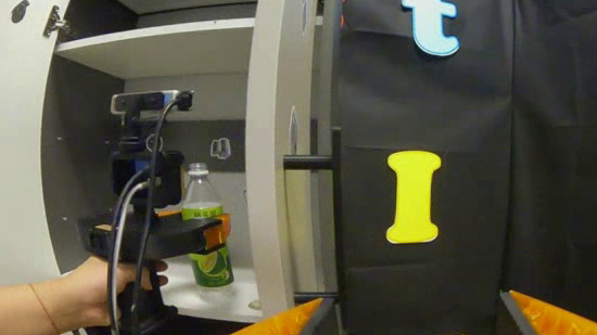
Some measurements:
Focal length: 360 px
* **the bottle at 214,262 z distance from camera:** 48.0 cm.
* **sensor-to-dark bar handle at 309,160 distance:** 19.3 cm.
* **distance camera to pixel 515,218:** 96.1 cm.
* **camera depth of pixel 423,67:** 102.8 cm.
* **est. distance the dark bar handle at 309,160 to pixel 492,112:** 105.1 cm.
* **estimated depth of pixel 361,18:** 103.0 cm.
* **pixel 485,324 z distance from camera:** 100.4 cm.
